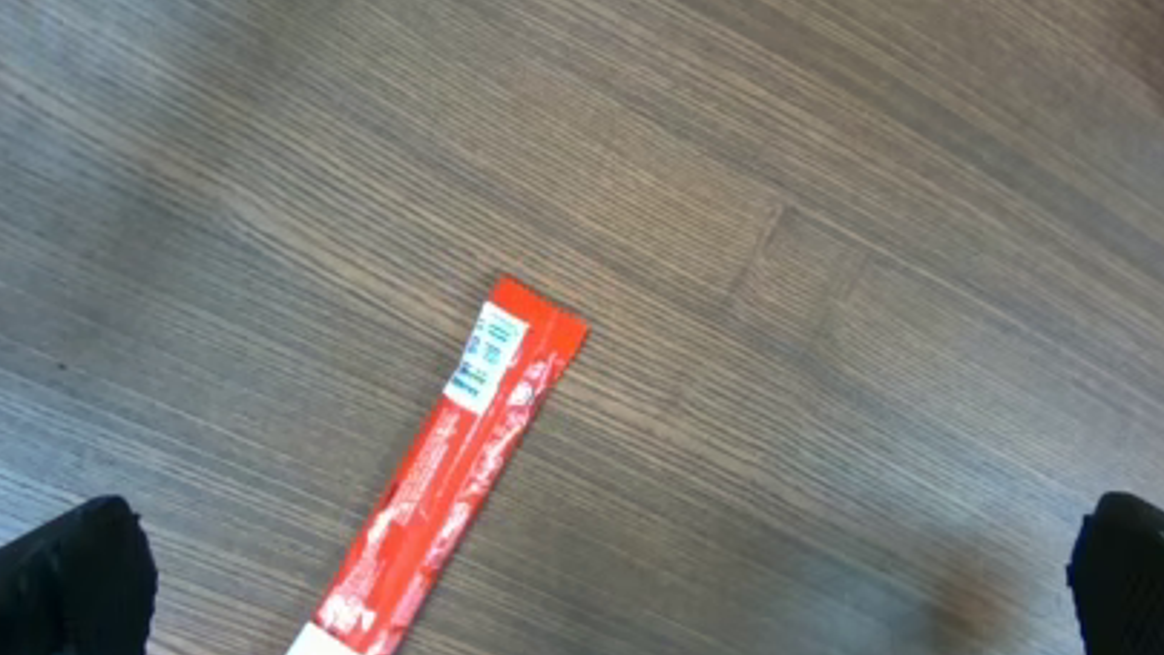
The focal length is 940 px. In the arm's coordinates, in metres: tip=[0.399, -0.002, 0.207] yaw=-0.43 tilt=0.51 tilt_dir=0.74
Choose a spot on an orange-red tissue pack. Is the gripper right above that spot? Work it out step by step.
Orange-red tissue pack: pixel (530, 334)
Where the gripper would land: (471, 326)
Offset right in the image ≈ 0.020 m
Offset up in the image ≈ -0.003 m
Image right, in the arm's axes = (cos(yaw), sin(yaw)) = (cos(-0.43), sin(-0.43)) = (0.909, -0.417)
Image up, in the arm's axes = (-sin(yaw), cos(yaw)) = (0.417, 0.909)
Move = offset right × image right + offset up × image up = 0.020 × (0.909, -0.417) + (-0.003) × (0.417, 0.909) = (0.017, -0.011) m
New position = tip + move = (0.399, -0.002) + (0.017, -0.011) = (0.416, -0.013) m
Distance to move = √(0.017² + (-0.011)²) = 0.02025 m
Lined up (within 0.02 m)? 0.02025 ≥ 0.02, so no
